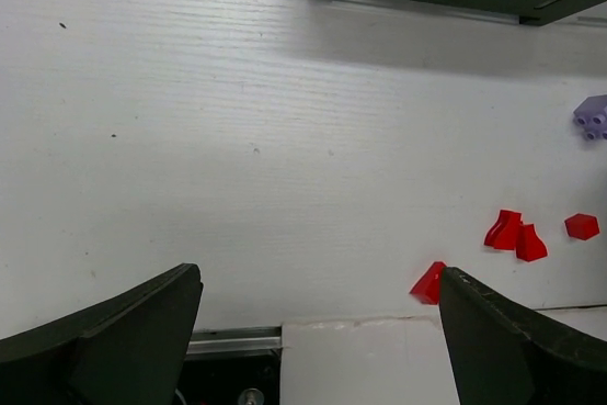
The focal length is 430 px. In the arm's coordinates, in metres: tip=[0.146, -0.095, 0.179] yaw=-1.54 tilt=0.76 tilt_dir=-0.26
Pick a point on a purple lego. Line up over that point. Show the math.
Purple lego: pixel (605, 117)
Where the gripper would land: (263, 212)
Offset right in the image: about 0.264 m
Offset up in the image: about 0.072 m
Image right, in the arm's axes = (cos(yaw), sin(yaw)) = (cos(-1.54), sin(-1.54)) = (0.031, -1.000)
Image up, in the arm's axes = (-sin(yaw), cos(yaw)) = (1.000, 0.031)
Move = offset right * image right + offset up * image up = 0.264 * (0.031, -1.000) + 0.072 * (1.000, 0.031) = (0.080, -0.262) m
New position = tip + move = (0.146, -0.095) + (0.080, -0.262) = (0.226, -0.357) m
Distance to move = sqrt(0.080^2 + (-0.262)^2) = 0.274 m
Lined up already (within 0.02 m)? 0.274 >= 0.02, so no
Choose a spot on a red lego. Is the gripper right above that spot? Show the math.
Red lego: pixel (583, 227)
Where the gripper would land: (263, 212)
Offset right in the image: about 0.266 m
Offset up in the image: about -0.018 m
Image right, in the arm's axes = (cos(yaw), sin(yaw)) = (cos(-1.54), sin(-1.54)) = (0.031, -1.000)
Image up, in the arm's axes = (-sin(yaw), cos(yaw)) = (1.000, 0.031)
Move = offset right * image right + offset up * image up = 0.266 * (0.031, -1.000) + (-0.018) * (1.000, 0.031) = (-0.010, -0.267) m
New position = tip + move = (0.146, -0.095) + (-0.010, -0.267) = (0.136, -0.362) m
Distance to move = sqrt((-0.010)^2 + (-0.267)^2) = 0.267 m
Lined up (within 0.02 m)? 0.267 >= 0.02, so no
